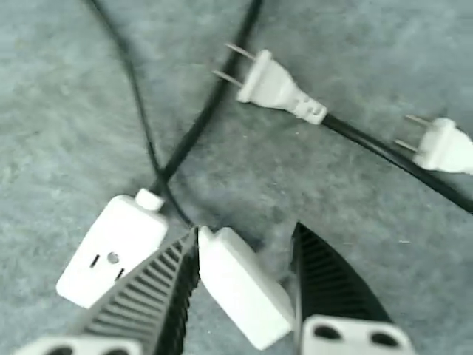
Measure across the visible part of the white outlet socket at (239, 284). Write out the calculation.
True size ≈ 2.4 cm
Endpoints: (217, 303), (261, 267)
Apparent size = √((261 − 217)² + (303 − 267)²) = 57 px
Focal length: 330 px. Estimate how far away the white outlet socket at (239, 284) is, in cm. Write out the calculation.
Depth = focal length × true size / apparent size = 330 × 2.4 / 57 = 13.9 cm
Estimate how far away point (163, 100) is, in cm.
15.1
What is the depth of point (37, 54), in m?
0.148
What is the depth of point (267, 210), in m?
0.159
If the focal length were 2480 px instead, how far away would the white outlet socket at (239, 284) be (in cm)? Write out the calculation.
Depth = focal length × true size / apparent size = 2480 × 2.4 / 57 = 104.4 cm
